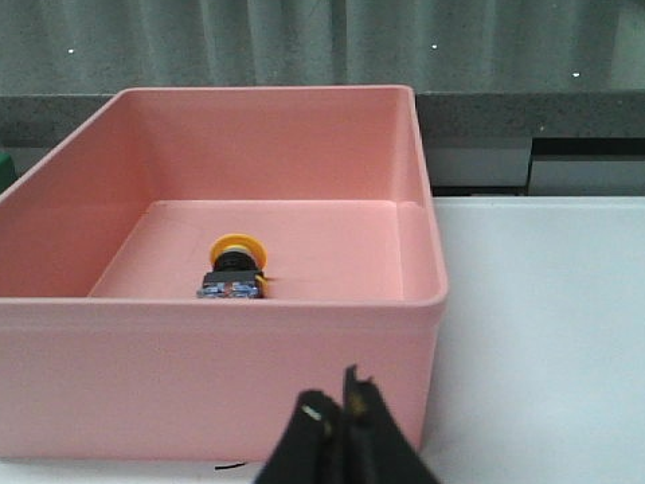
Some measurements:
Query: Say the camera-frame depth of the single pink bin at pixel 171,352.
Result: Approximately 0.289 metres
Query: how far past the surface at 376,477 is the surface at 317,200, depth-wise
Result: Approximately 0.501 metres
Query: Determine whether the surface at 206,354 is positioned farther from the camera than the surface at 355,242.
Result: No
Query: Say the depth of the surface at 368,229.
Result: Approximately 0.536 metres
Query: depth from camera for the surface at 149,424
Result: Approximately 0.315 metres
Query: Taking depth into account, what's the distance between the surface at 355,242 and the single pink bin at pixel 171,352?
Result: Approximately 0.250 metres
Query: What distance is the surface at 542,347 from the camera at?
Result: Approximately 0.401 metres
